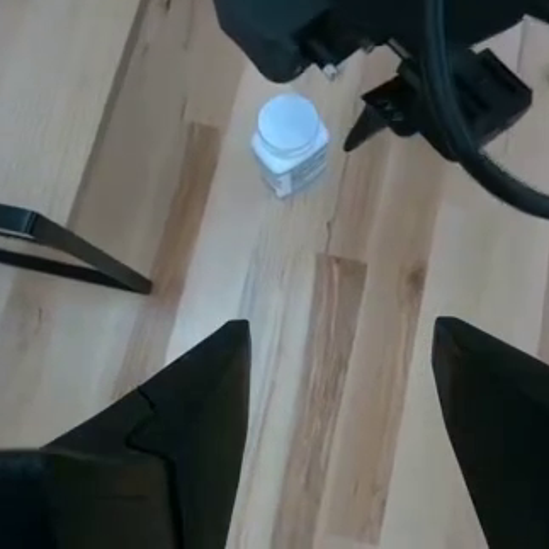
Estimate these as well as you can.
The gripper must shift which way to line up with the white bottle @ (291, 135), left or right?
Answer: left
how far in front of the tool tip is the white bottle @ (291, 135), along the approach
[centimetres]
Answer: 26.1cm
The white bottle @ (291, 135): how far above or below the gripper axis, as the wrist camera sees it in centimetres?
Answer: 0.3cm up
